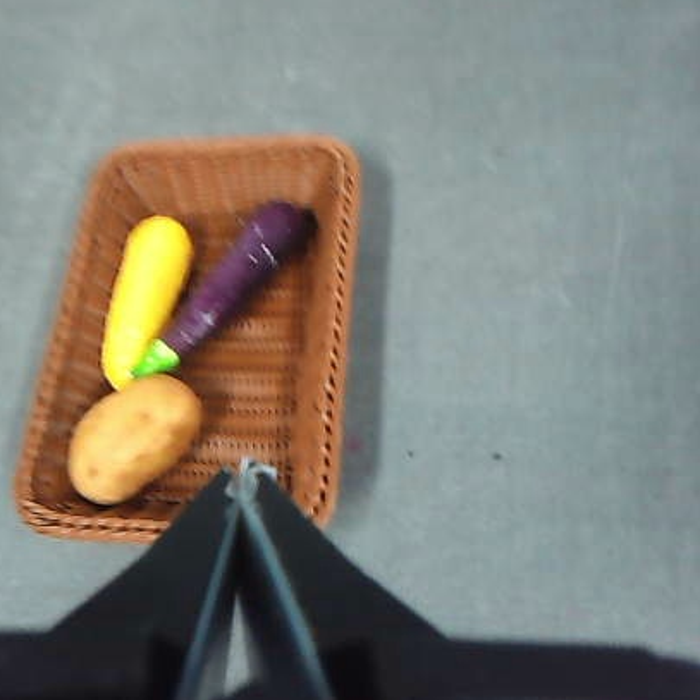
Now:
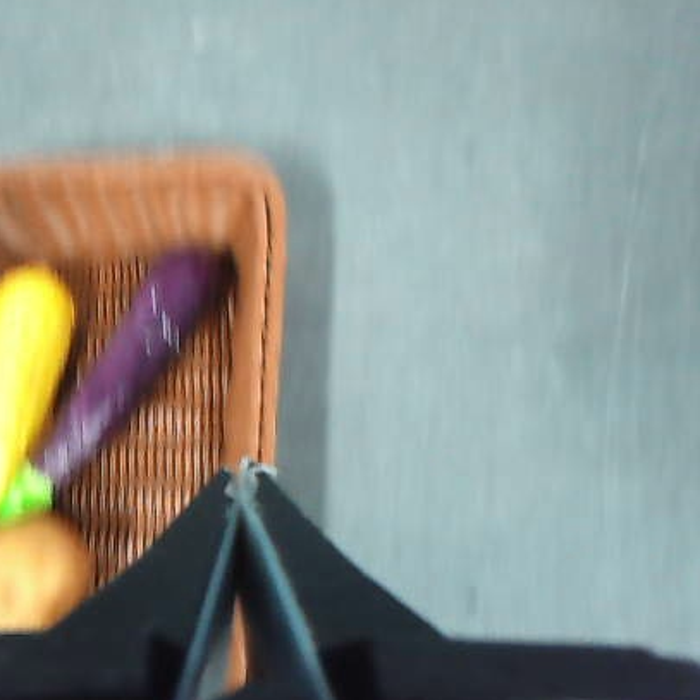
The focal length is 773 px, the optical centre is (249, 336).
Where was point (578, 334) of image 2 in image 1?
[582, 275]
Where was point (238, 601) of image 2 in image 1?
on the gripper
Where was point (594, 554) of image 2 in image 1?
[596, 429]
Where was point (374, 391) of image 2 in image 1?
[421, 314]
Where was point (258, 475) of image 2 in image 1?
on the gripper
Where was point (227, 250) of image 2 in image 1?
[311, 208]
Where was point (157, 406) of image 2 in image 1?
[252, 320]
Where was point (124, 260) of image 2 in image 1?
[229, 220]
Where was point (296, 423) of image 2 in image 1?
[360, 336]
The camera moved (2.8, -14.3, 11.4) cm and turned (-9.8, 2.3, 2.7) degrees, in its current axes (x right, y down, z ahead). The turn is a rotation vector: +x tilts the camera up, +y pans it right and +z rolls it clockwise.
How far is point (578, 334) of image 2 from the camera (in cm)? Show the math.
Same point in image 1: (582, 275)
Lens distortion: small
Corrected for the turn = (582, 275) rotated by (9.8, -2.3, -2.7) degrees = (549, 126)
Parallax in y = 126 − 334 = -208 px
Pixels from centre = 126 − 336 = -210 px
Depth = (focal length × move down − pixels from centre × move ahead) ÷ parallax = (773 × (-14.3) − (-210) × 11.4) ÷ (-208) = (-11053.9 − (-2394)) ÷ (-208) = -8659.9 ÷ (-208) = 41.6 cm
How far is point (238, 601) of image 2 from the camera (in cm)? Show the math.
Same point in image 1: it moves with the camera, so can't triangulate
Depth by eye ≈ 11.8 cm
